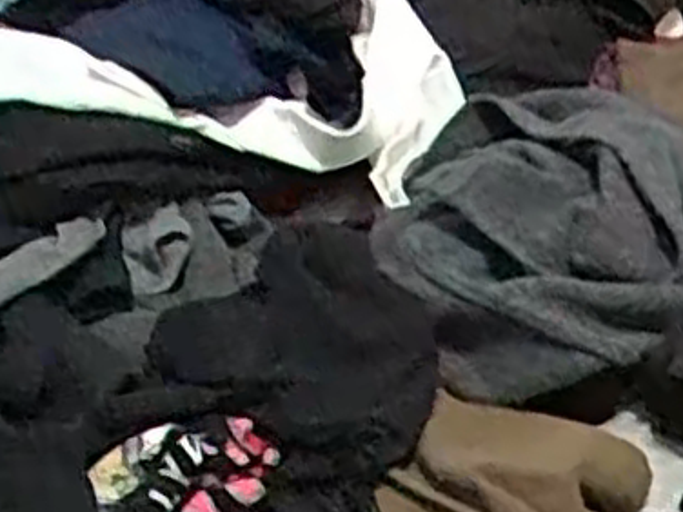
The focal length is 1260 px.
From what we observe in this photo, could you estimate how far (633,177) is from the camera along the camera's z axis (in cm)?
88.1

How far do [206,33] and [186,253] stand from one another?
0.665 ft

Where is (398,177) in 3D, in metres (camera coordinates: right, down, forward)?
(0.045, -0.062, 0.990)

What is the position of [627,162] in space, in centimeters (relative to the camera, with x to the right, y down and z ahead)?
(20.4, -6.7, 88.9)

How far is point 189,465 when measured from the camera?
31.63 inches

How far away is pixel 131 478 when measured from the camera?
78.7 centimetres

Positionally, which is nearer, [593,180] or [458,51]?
[593,180]

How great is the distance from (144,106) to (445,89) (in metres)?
0.261

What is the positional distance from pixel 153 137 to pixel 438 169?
0.774 feet

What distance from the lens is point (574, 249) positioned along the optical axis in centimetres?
83.3

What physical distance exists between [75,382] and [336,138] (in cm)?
30.1

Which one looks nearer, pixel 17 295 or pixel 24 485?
pixel 24 485

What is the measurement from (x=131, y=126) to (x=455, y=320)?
1.028 feet

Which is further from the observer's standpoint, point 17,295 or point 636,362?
point 17,295

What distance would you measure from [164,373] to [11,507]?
0.444ft

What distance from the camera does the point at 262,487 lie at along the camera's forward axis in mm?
769

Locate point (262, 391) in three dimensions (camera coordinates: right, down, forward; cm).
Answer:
(-5.0, 8.6, 80.6)

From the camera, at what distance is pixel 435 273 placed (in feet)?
2.703

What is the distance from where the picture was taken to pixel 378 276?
828 mm

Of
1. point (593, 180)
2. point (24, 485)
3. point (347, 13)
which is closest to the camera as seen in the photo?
point (24, 485)

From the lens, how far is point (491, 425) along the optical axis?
2.499ft

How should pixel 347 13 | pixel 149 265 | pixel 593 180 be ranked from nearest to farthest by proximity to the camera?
pixel 593 180 → pixel 149 265 → pixel 347 13

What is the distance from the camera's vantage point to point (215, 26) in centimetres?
105.4
